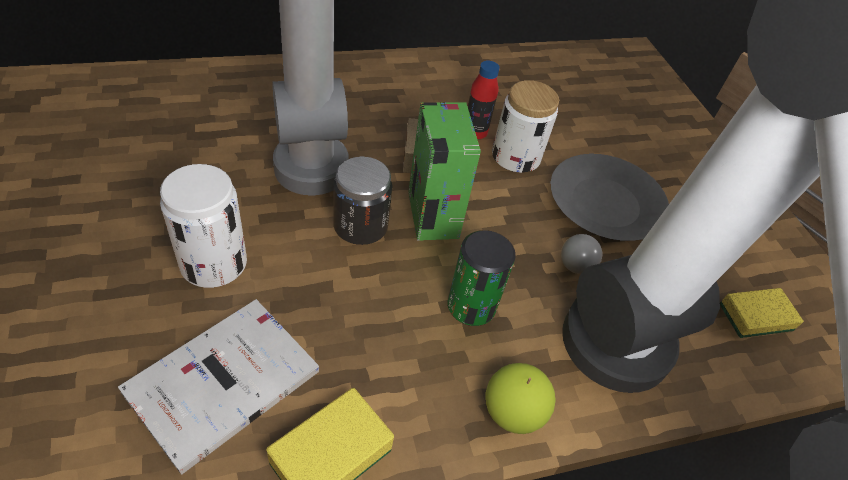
Based on this photo, what's the distance between the box at column 442, row 169 and the jar at column 525, row 126?
21.0 centimeters
The jar at column 525, row 126 vs the box at column 442, row 169: is the first one farther from the camera? (yes/no)
yes
Depth of the can at column 480, row 277 from the viewer?
73.3 centimeters
How far from the camera would you say the surface at column 785, row 146 is?
48.8 centimeters
Find the difference in distance from the camera, the surface at column 355, row 127 versus the surface at column 750, row 165.
52.7 centimeters
distance camera the surface at column 686, row 115
117.5 centimeters
Range to the surface at column 87, row 38?
234.6 centimeters
Guess how far the surface at column 230, row 118 is from the lens.
102.2 centimeters
